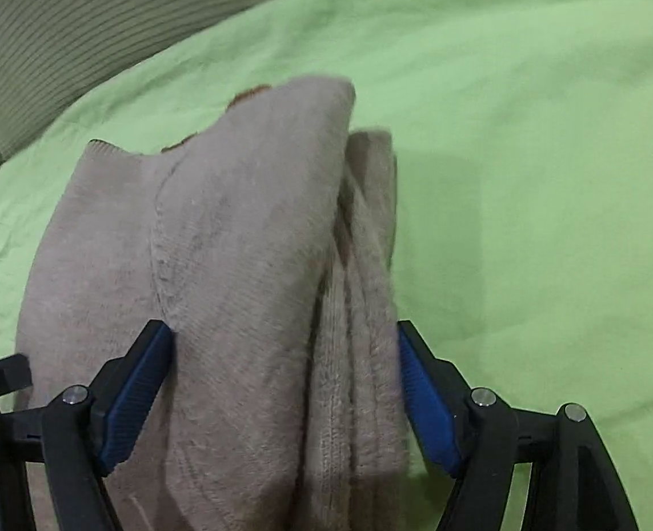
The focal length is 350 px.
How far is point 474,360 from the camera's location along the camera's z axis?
0.11m

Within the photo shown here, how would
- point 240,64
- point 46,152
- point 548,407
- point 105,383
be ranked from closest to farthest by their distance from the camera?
1. point 105,383
2. point 548,407
3. point 240,64
4. point 46,152

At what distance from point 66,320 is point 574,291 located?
0.22 m

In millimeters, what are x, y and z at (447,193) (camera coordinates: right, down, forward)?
(52, -29, 141)

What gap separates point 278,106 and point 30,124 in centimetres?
48.0

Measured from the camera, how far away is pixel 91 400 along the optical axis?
6.5 centimetres

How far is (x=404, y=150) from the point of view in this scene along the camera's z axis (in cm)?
15.9

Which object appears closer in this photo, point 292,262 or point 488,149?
point 292,262

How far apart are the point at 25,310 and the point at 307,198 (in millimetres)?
183

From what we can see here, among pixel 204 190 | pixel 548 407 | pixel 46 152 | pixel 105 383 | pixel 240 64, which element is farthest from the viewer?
pixel 46 152

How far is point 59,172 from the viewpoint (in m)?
0.31

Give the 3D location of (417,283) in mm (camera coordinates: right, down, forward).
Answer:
(35, 7, 131)

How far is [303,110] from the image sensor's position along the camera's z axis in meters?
0.12

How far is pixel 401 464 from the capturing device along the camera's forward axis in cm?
8.9

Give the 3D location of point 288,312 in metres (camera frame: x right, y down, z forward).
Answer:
(-0.010, 0.013, 0.095)

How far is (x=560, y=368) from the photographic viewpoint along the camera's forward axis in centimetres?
9.6

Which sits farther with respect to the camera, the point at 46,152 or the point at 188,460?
the point at 46,152

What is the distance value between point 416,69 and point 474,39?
0.05 meters

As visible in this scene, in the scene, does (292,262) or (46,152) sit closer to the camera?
(292,262)

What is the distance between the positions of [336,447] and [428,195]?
10.5 cm

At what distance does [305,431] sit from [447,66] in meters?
0.19

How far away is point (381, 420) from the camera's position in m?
0.09

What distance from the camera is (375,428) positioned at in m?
0.09
